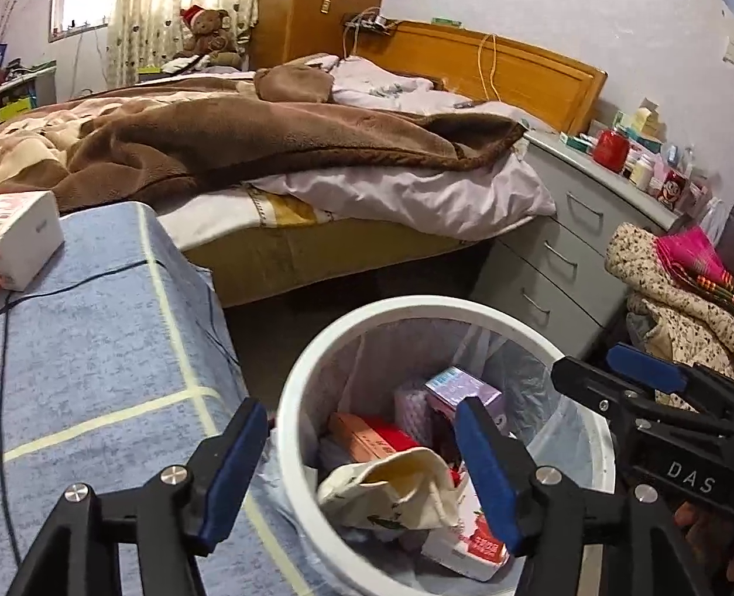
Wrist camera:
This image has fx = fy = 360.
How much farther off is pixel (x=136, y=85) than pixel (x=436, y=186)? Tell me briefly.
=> The gap is 51.8 centimeters.
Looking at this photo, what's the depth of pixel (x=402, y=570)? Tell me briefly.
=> Its depth is about 18.1 centimeters.
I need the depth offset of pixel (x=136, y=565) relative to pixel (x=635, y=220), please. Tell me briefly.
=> Just about -44.8 centimeters.
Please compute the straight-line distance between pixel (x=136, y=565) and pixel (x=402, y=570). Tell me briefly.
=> I get 16.0 centimeters.
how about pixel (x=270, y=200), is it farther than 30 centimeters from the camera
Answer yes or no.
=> yes
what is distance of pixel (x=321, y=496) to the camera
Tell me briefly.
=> Roughly 17.5 centimeters.
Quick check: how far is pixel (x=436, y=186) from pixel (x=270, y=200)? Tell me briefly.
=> I'd say 32.5 centimeters.
